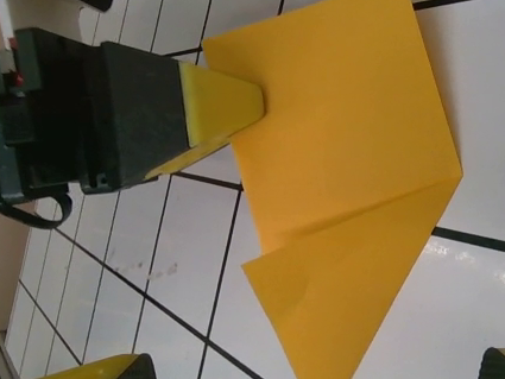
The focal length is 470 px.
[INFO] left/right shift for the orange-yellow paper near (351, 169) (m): right: 0.016
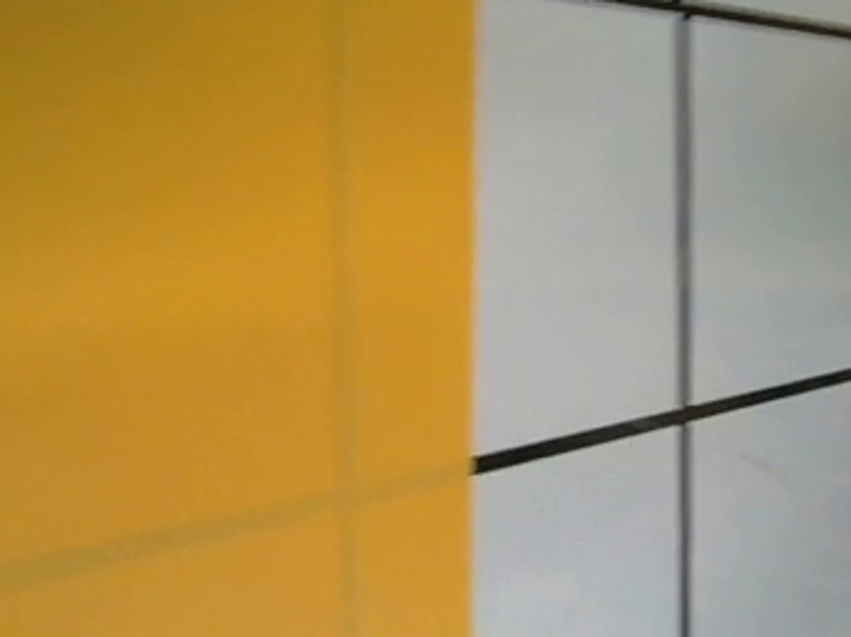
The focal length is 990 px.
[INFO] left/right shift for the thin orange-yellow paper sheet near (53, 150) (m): left: 0.059
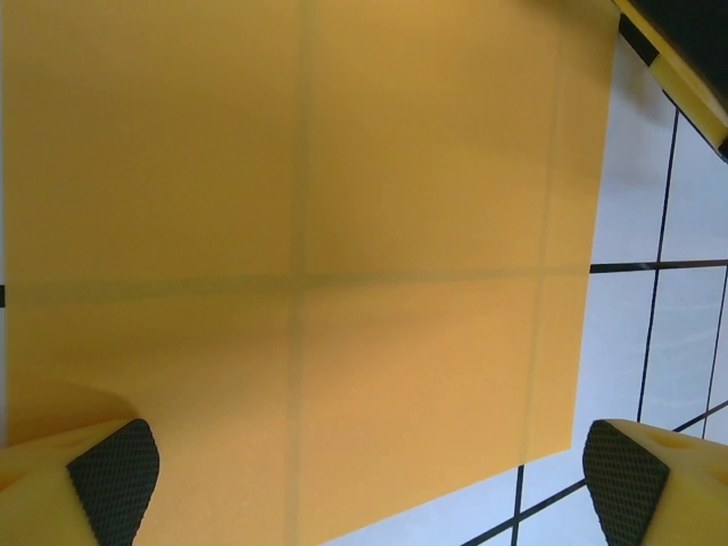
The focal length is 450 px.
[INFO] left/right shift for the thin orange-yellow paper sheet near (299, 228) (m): left: 0.017
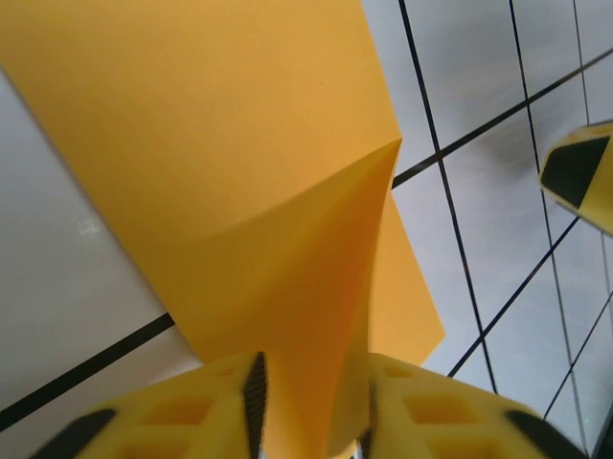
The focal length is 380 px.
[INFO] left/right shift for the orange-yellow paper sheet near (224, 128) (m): left: 0.024
